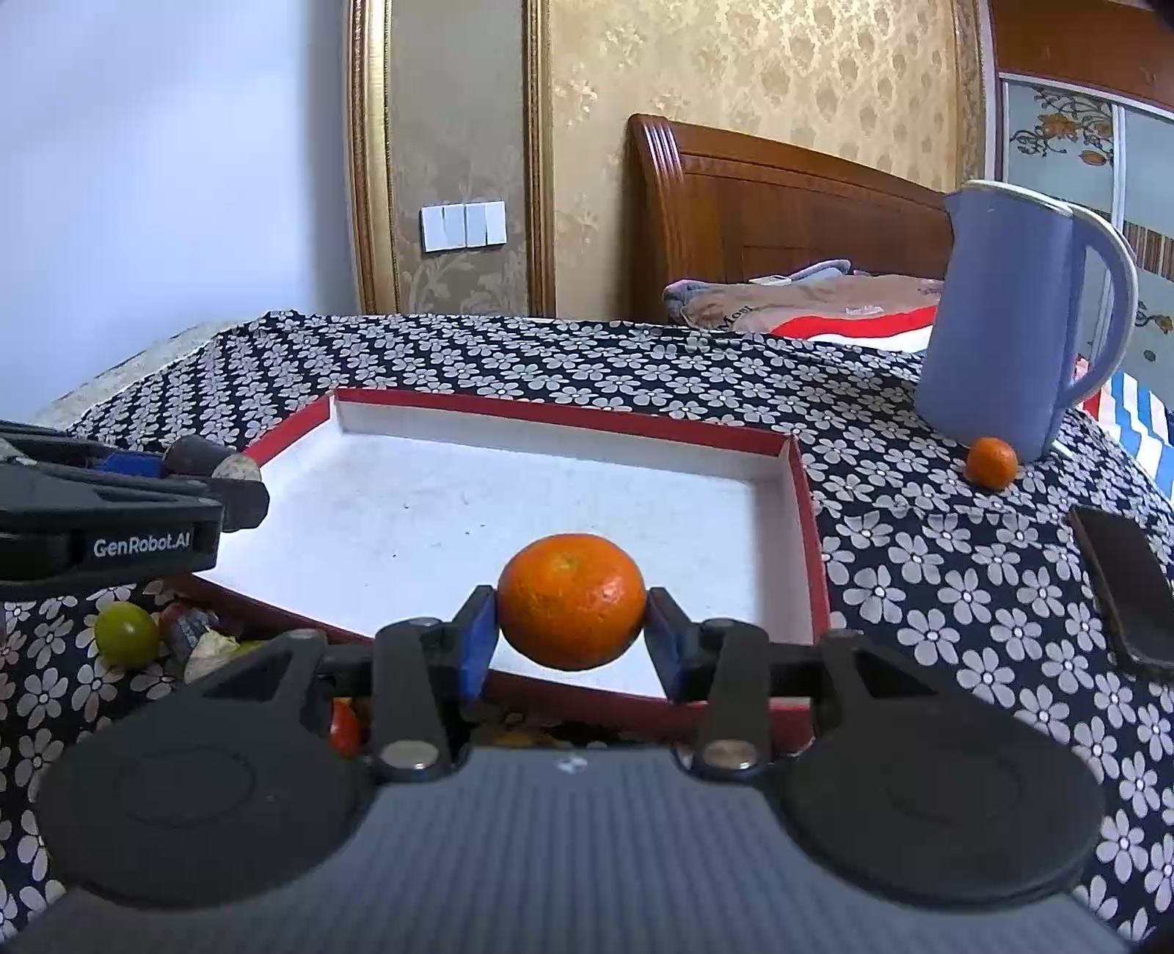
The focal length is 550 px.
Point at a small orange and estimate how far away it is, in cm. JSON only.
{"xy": [572, 591], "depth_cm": 13.1}
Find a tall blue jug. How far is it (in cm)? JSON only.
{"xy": [1000, 356], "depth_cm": 34.7}
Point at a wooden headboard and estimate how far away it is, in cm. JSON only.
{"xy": [723, 207], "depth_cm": 122.3}
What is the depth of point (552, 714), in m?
0.183
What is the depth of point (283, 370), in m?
0.543
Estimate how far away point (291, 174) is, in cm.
86.7
